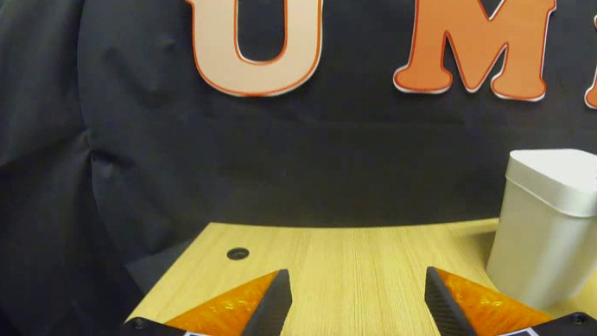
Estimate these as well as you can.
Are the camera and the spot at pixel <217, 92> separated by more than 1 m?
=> No.
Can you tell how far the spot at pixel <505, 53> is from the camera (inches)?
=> That's 15.4 in.
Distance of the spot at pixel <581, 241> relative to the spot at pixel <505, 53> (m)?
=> Approximately 0.430 m.
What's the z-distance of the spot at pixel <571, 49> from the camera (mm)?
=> Roughly 331 mm from the viewpoint.
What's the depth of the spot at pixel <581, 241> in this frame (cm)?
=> Roughly 22.0 cm.
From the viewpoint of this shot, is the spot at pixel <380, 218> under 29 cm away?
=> No.
